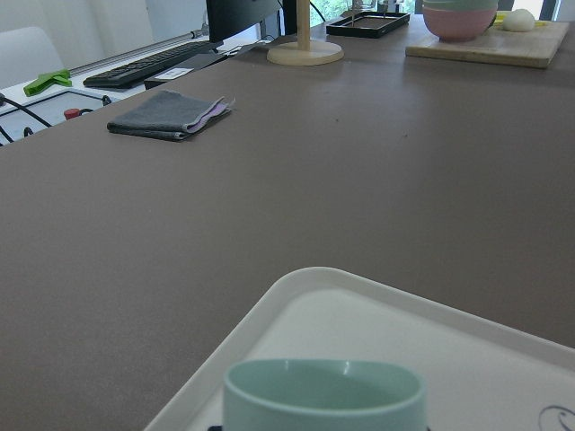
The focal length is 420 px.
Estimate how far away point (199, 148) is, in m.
0.486
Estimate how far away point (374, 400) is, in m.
0.196
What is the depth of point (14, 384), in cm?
23.3
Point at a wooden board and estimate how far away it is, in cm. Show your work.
Pixel: (532, 48)
Opposite edges: (411, 44), (559, 44)
Span in the image = 559 − 411 = 148 px
Actual span ≈ 25.4 cm
Depth = focal length × actual span ÷ span in the image = 420 × 25.4 ÷ 148 = 72.1 cm
